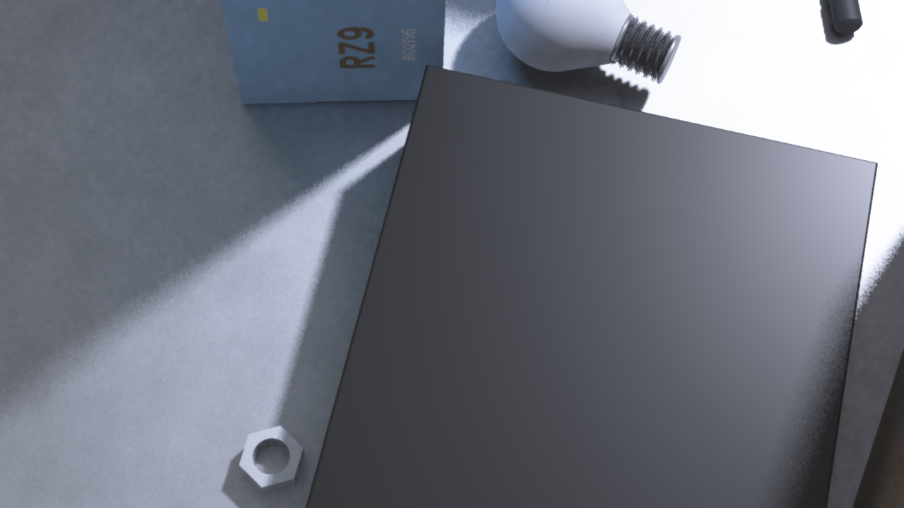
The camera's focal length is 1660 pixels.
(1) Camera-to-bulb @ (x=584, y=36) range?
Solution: 498 mm.
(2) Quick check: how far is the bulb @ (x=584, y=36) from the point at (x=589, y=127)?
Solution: 41 mm.
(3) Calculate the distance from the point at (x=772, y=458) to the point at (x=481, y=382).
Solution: 79 mm.
